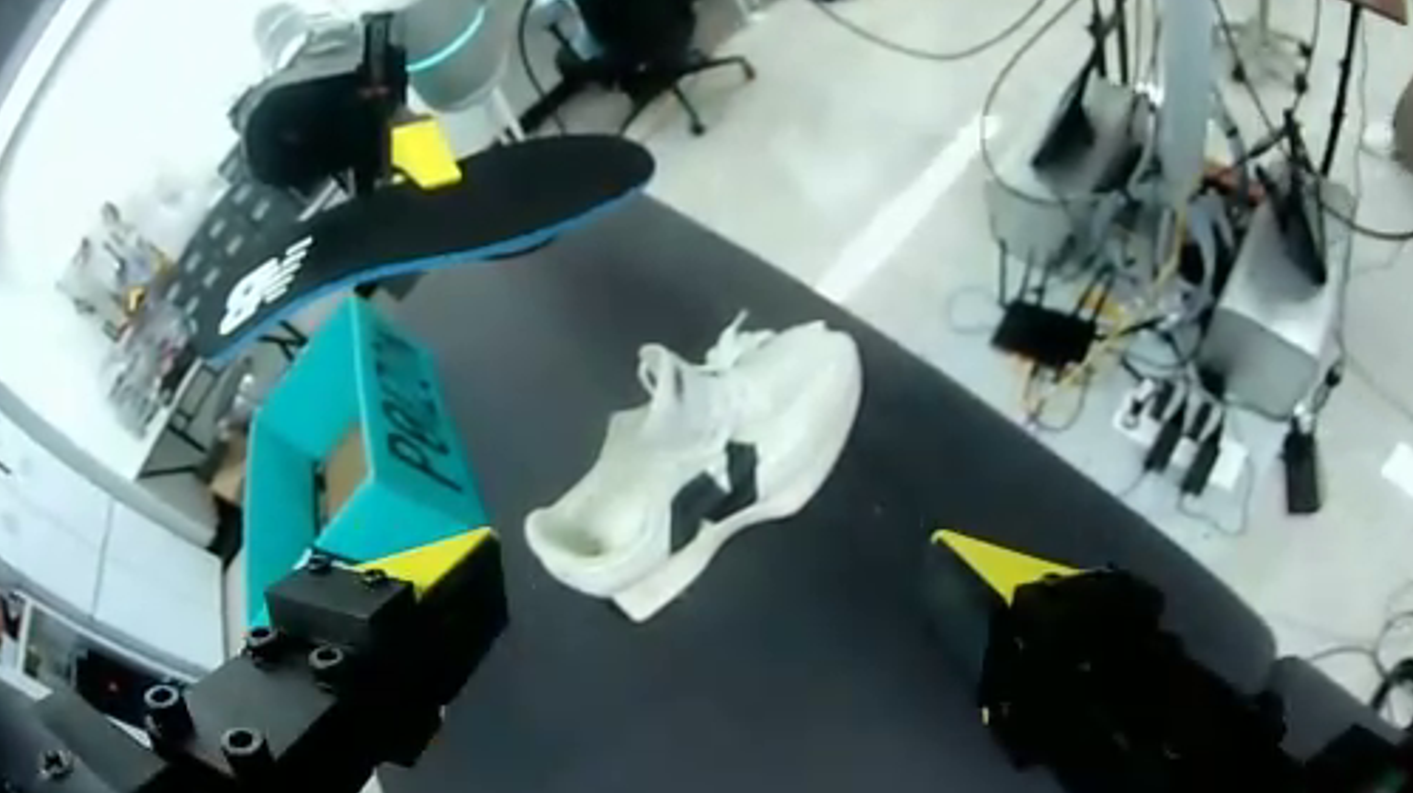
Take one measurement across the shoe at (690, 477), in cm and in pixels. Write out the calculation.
Real span ≈ 25.3 cm
Edges: (609, 597), (793, 328)
Apparent span = √((793 − 609)² + (597 − 328)²) = 326 px
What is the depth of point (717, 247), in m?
0.666
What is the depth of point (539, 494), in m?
0.566
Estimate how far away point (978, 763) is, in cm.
26.7
